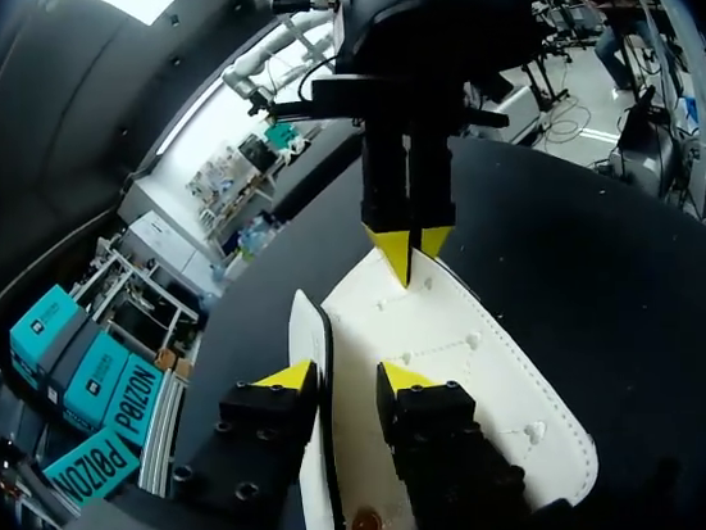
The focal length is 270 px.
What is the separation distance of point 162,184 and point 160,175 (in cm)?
18.3

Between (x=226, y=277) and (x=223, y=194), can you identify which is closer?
(x=226, y=277)

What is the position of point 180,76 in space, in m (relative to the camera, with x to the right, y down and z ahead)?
(-2.957, -3.273, 3.106)

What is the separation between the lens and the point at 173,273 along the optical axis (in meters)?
3.327

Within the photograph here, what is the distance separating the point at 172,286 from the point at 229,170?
2373 mm

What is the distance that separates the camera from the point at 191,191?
437.1 centimetres

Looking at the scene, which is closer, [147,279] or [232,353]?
[232,353]

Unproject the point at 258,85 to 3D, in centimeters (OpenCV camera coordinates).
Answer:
(-45.3, -87.2, 104.8)

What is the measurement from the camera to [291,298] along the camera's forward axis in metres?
0.382

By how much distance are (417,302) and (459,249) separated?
0.331 feet

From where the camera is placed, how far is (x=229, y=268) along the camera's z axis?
153.31 inches

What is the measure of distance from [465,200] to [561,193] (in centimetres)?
10.2

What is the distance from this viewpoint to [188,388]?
46.7 cm

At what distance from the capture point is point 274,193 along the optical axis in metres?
1.320

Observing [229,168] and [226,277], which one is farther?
[229,168]

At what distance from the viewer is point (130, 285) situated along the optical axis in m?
2.716

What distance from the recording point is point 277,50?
2.768 ft
